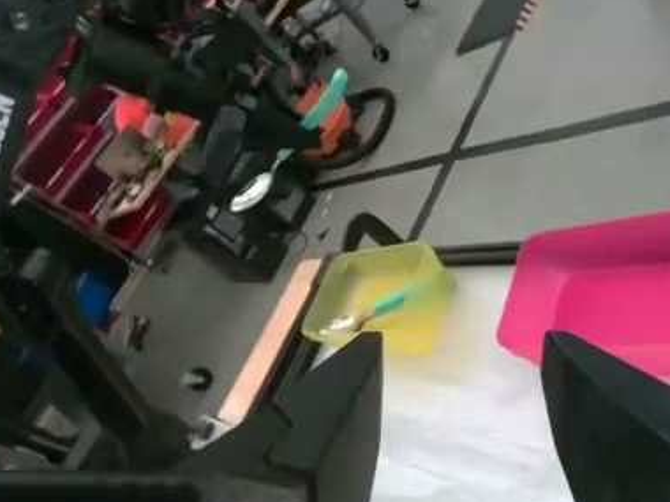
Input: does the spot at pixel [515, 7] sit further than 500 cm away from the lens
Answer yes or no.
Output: No
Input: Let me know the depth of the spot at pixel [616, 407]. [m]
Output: I'd say 0.072 m.
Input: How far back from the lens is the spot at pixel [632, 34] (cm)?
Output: That's 209.2 cm.
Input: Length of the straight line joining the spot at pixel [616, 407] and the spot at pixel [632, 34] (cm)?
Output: roughly 246.8 cm
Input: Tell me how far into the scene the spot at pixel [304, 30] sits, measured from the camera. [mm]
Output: Maybe 3931 mm.
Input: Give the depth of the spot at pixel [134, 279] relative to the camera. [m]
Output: Looks like 4.461 m.
